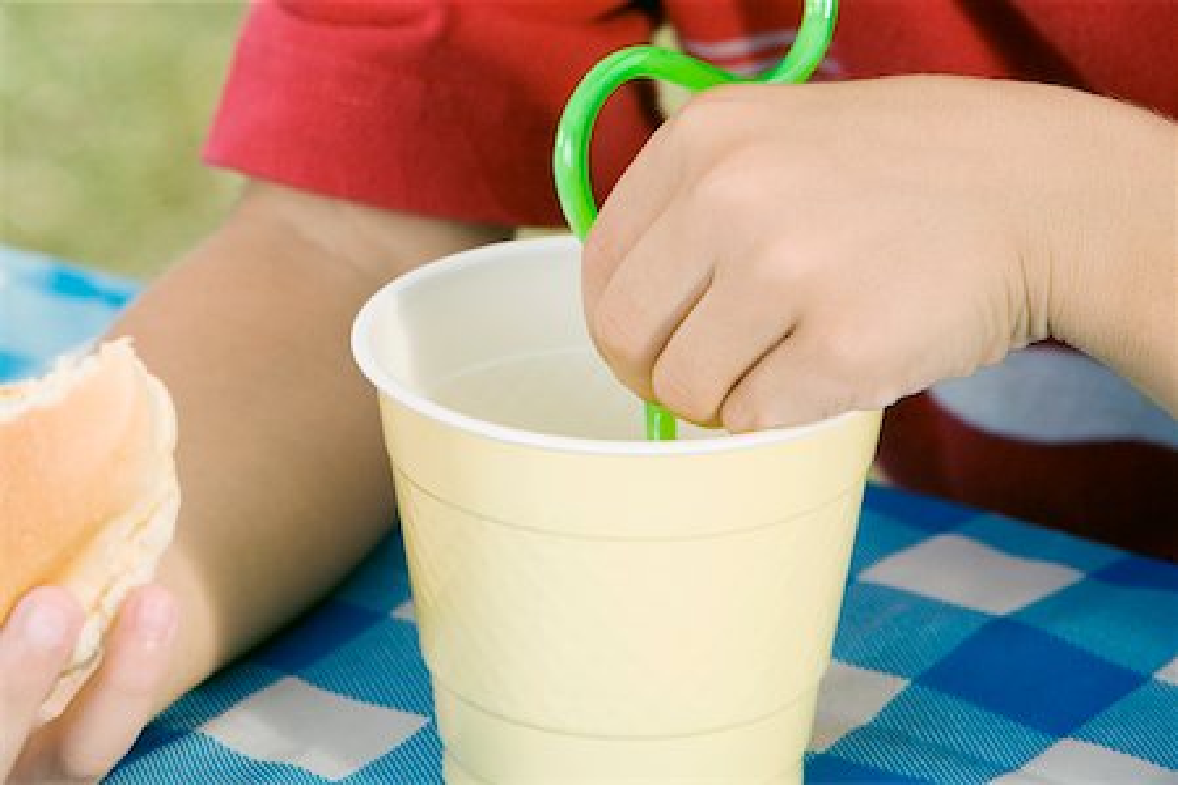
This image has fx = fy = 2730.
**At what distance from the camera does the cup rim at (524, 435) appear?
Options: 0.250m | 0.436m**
0.436m

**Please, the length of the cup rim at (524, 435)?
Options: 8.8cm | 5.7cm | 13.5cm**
8.8cm

